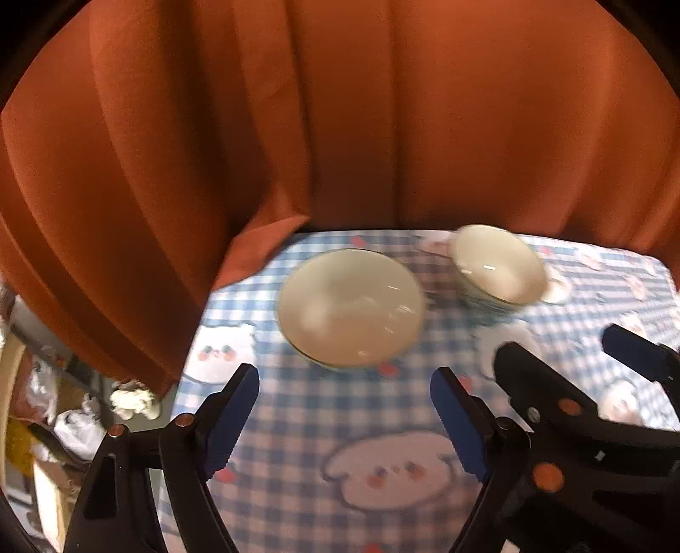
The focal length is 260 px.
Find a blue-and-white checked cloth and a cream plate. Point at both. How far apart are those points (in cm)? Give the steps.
Blue-and-white checked cloth: at (281, 502), depth ≈ 17.1 cm
Cream plate: at (350, 308), depth ≈ 26.7 cm
Offset in the image plane ≈ 17.7 cm
Depth offset = 26.7 - 17.1 = 9.6 cm
Distance = √(offset in the image plane² + depth offset²) = √(17.7² + 9.6²) = 20.1 cm
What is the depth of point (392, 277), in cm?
24.3
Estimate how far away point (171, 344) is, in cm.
51.9
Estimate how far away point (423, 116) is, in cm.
23.9
